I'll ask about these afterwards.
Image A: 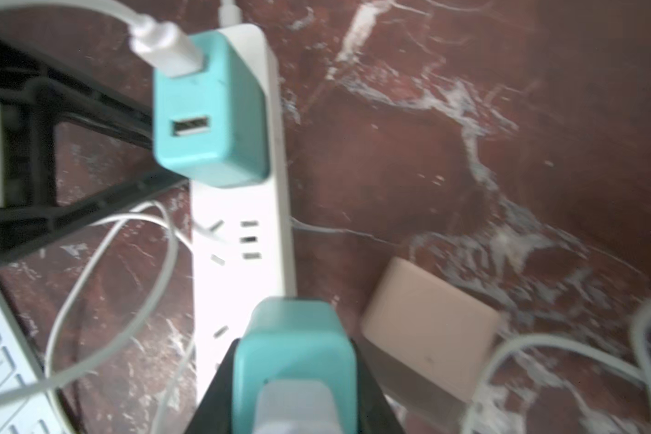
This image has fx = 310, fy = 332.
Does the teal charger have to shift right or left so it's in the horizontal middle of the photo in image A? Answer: Right
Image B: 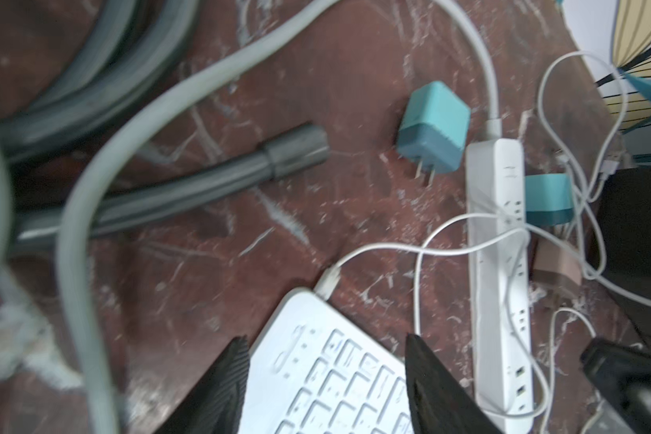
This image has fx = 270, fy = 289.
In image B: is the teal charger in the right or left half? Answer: Right
